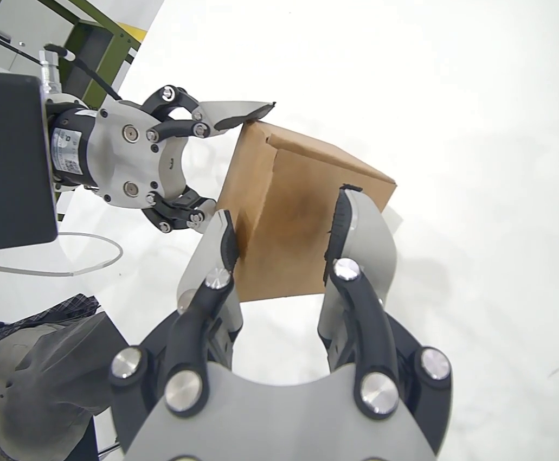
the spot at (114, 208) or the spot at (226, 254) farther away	the spot at (114, 208)
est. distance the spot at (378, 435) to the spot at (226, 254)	78 mm
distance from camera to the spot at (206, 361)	69 mm
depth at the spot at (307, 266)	157 mm
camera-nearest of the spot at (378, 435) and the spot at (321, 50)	the spot at (378, 435)
